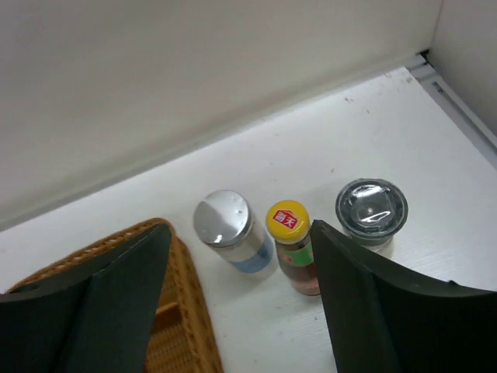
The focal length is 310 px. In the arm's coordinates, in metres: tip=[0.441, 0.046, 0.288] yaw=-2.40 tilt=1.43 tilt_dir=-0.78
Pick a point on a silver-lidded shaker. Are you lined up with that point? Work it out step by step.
Silver-lidded shaker: pixel (227, 225)
Spot straight below the gripper: (309, 315)
Offset right in the picture ≈ -0.054 m
Offset up in the picture ≈ 0.061 m
Picture right, in the arm's axes = (cos(yaw), sin(yaw)) = (cos(-2.40), sin(-2.40)) = (-0.737, -0.675)
Picture up, in the arm's axes = (-sin(yaw), cos(yaw)) = (0.675, -0.737)
Move = offset right × picture right + offset up × picture up = -0.054 × (-0.737, -0.675) + 0.061 × (0.675, -0.737) = (0.081, -0.009) m
New position = tip + move = (0.441, 0.046) + (0.081, -0.009) = (0.522, 0.037) m
Length of the move = √(0.081² + (-0.009)²) = 0.081 m
Lined up (within 0.02 m)? 0.081 ≥ 0.02, so no
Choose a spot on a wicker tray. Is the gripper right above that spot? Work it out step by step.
Wicker tray: pixel (180, 305)
Spot straight below the gripper: (309, 315)
Offset right in the picture ≈ -0.141 m
Offset up in the picture ≈ 0.009 m
Picture right, in the arm's axes = (cos(yaw), sin(yaw)) = (cos(-2.40), sin(-2.40)) = (-0.737, -0.675)
Picture up, in the arm's axes = (-sin(yaw), cos(yaw)) = (0.675, -0.737)
Move = offset right × picture right + offset up × picture up = -0.141 × (-0.737, -0.675) + 0.009 × (0.675, -0.737) = (0.110, 0.089) m
New position = tip + move = (0.441, 0.046) + (0.110, 0.089) = (0.551, 0.135) m
Length of the move = √(0.110² + 0.089²) = 0.141 m
Lined up (within 0.02 m)? 0.141 ≥ 0.02, so no
